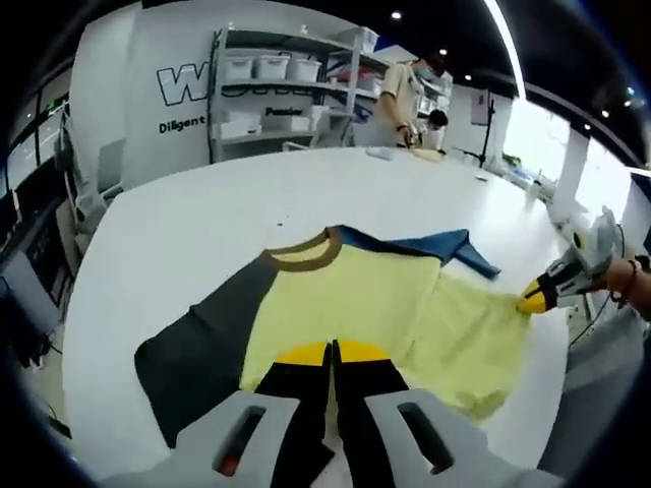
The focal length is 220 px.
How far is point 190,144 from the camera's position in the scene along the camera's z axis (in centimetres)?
179.2

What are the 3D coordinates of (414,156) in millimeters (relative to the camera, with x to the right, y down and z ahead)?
(537, -560, 1223)

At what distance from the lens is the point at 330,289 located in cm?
27.7

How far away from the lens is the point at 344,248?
0.347 meters

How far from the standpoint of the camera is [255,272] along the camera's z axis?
0.288m

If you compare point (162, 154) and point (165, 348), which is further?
point (162, 154)

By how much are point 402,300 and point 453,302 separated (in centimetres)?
8.3

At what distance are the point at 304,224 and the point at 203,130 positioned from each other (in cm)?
227.3

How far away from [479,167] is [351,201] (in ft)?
6.348

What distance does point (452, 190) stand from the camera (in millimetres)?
722

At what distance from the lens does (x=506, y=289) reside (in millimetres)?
297

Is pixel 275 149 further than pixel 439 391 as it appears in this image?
Yes

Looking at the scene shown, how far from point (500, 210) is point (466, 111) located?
4.655 metres

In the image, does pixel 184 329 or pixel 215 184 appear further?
pixel 215 184

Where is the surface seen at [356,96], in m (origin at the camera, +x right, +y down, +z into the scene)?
(0.388, -2.184, 2.634)

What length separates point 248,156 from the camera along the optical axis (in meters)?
2.133

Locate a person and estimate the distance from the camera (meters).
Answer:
[402, 97], 1.318 meters

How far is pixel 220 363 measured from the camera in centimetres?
17.3
